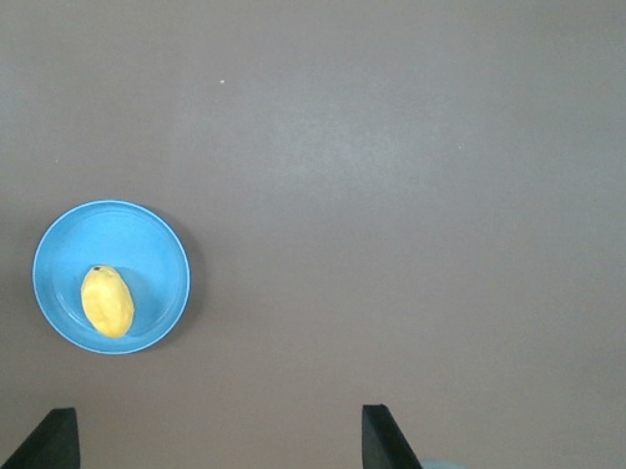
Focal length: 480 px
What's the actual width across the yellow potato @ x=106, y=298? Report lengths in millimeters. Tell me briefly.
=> The breadth of the yellow potato @ x=106, y=298 is about 56 millimeters.
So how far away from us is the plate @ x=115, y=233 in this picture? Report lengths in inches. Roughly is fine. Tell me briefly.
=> The plate @ x=115, y=233 appears at a camera distance of 24 inches.
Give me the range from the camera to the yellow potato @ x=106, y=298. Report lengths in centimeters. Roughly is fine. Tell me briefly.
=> Looking through the camera, the yellow potato @ x=106, y=298 is about 57 centimeters away.
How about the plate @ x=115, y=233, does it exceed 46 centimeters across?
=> No
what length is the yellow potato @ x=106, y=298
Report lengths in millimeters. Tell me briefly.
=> From one end to the other, the yellow potato @ x=106, y=298 is roughly 90 millimeters.
